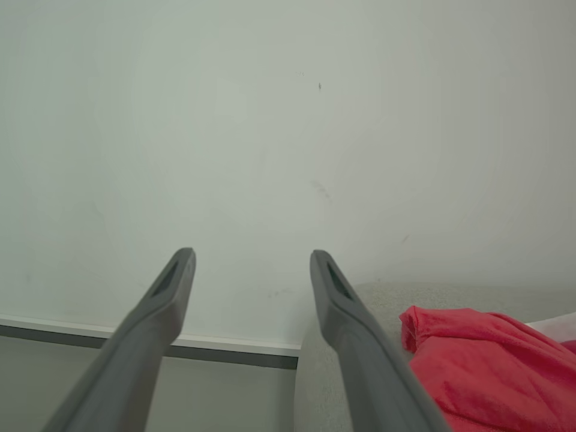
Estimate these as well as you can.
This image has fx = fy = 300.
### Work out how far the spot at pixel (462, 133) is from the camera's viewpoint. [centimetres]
Estimated at 49.1 cm.

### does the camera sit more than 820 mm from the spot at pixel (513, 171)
no

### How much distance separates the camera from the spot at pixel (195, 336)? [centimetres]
That's 64.5 cm.

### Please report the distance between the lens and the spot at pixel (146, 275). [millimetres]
About 586 mm from the camera.

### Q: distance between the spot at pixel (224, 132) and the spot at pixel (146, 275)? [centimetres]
Around 34.2 cm.

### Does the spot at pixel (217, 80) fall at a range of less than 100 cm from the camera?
yes

